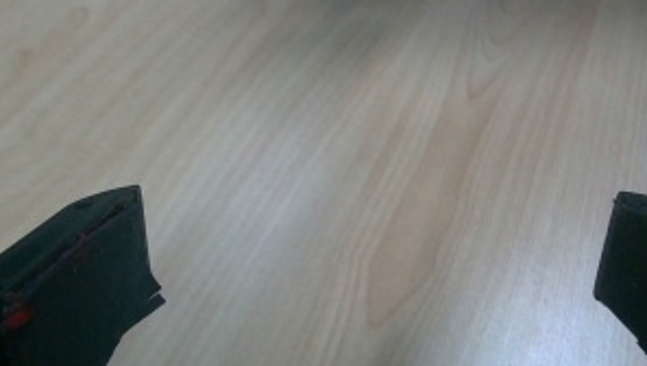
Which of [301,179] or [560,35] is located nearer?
[301,179]

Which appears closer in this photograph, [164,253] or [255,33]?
[164,253]

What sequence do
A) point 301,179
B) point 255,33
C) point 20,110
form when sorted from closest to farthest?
point 301,179 → point 20,110 → point 255,33

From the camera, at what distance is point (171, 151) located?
21.5cm

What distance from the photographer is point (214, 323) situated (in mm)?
169

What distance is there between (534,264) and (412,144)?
7.4cm

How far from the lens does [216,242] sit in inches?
7.41

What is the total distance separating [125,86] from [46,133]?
43 millimetres

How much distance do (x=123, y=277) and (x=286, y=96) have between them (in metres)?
0.168

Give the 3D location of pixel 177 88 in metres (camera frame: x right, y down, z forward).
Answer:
(-0.073, -0.047, 0.238)

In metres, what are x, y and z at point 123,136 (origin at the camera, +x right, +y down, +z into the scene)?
(-0.093, -0.022, 0.220)

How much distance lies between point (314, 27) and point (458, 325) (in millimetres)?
178

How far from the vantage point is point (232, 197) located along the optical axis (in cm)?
20.1

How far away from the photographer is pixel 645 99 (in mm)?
237

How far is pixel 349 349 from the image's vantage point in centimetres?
16.4

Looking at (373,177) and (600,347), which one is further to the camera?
(373,177)

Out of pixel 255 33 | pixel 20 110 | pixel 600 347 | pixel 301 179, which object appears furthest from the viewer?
pixel 255 33

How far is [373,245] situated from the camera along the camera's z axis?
188mm

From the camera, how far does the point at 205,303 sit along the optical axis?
173mm

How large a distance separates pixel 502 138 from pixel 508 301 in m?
0.081

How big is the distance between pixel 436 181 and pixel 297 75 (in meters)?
0.092

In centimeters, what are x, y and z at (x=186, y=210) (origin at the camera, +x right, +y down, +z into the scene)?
(-5.7, 1.1, 19.7)

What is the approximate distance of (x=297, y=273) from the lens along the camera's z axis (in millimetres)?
181
